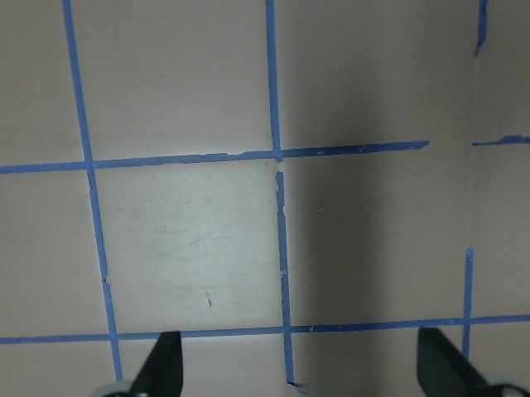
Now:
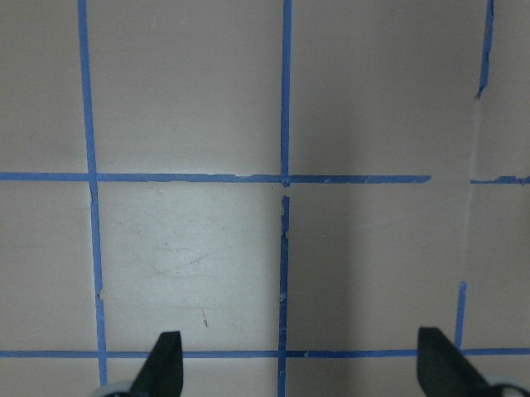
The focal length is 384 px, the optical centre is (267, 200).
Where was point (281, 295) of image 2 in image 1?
[282, 272]
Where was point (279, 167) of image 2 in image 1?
[271, 142]
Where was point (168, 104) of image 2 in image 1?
[155, 87]
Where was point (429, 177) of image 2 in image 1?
[427, 142]
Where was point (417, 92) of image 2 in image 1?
[409, 54]
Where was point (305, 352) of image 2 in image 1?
[310, 327]
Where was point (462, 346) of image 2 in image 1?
[472, 315]
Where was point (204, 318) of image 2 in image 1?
[208, 298]
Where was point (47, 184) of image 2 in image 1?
[47, 175]
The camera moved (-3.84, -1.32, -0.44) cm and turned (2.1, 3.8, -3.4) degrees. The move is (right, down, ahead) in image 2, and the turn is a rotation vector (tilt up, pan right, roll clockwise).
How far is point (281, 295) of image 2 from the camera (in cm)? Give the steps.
In image 1: (282, 272)
Lens distortion: small
Corrected for the turn = (282, 272) rotated by (-2.1, -3.8, 3.4) degrees = (252, 287)
Shift in x = 252 − 281 = -29 px
Pixels from centre = 252 − 267 = -15 px
Depth = (focal length × move right − pixels from centre × move ahead) / shift = (384 × (-3.84) − (-15) × (-0.44)) / (-29) = (-1474.56 − 6.6) / (-29) = -1481.16 / (-29) = 51.1 cm
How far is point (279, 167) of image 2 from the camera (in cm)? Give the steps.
In image 1: (271, 142)
Lens distortion: small
Corrected for the turn = (271, 142) rotated by (-2.1, -3.8, 3.4) degrees = (249, 156)
Shift in x = 249 − 279 = -30 px
Pixels from centre = 249 − 267 = -18 px
Depth = (focal length × move right − pixels from centre × move ahead) / shift = (384 × (-3.84) − (-18) × (-0.44)) / (-30) = (-1474.56 − 7.92) / (-30) = -1482.48 / (-30) = 49.4 cm
